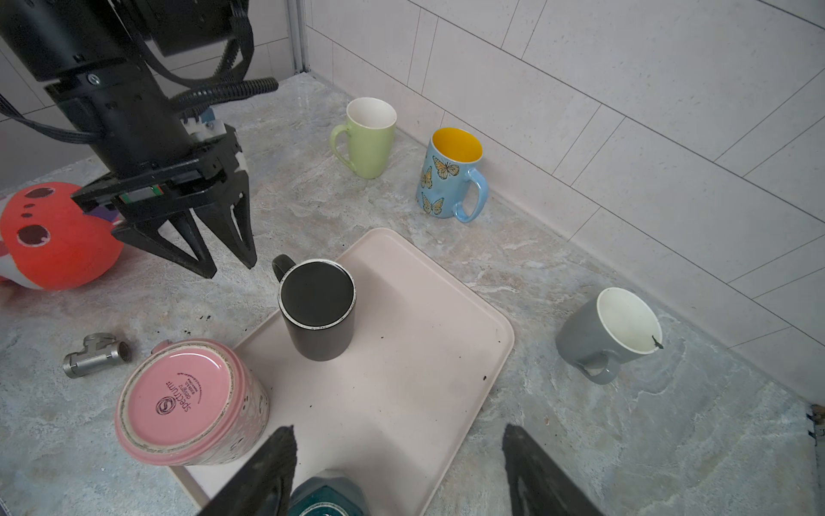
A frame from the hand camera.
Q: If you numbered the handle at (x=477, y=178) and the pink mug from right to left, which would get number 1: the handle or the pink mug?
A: the handle
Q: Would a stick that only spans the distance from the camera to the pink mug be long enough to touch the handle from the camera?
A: no
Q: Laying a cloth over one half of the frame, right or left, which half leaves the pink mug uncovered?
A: right
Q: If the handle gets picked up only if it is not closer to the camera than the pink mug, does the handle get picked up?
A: yes
